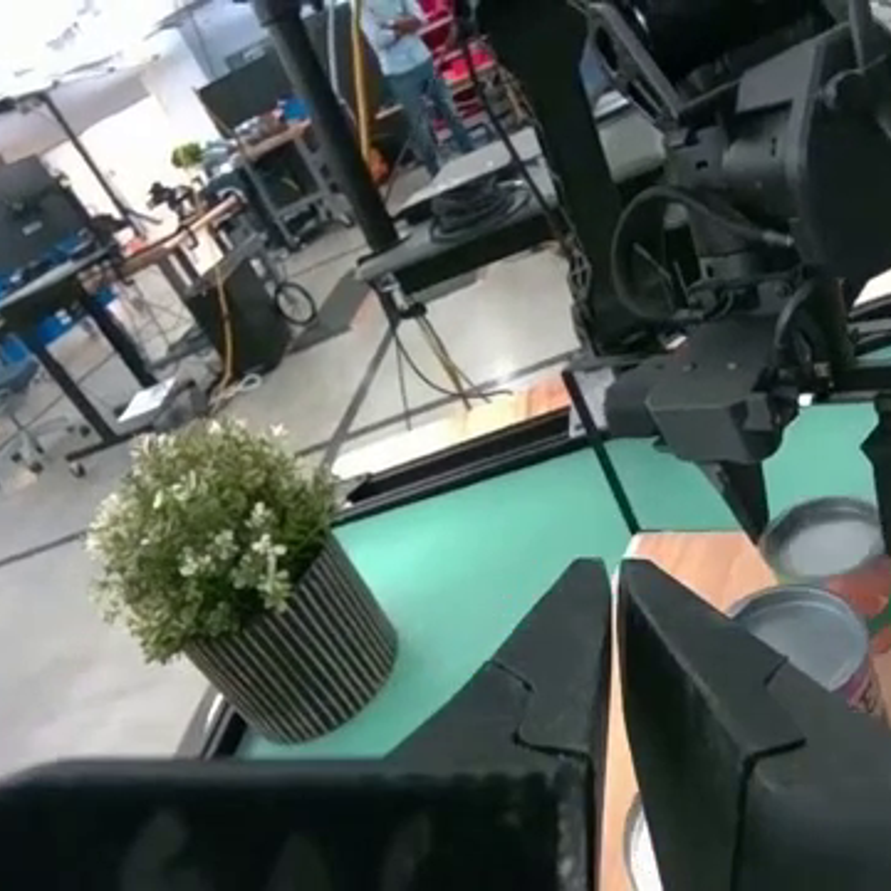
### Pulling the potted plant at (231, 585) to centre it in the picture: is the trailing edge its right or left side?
Left

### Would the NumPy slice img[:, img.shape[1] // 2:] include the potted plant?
No

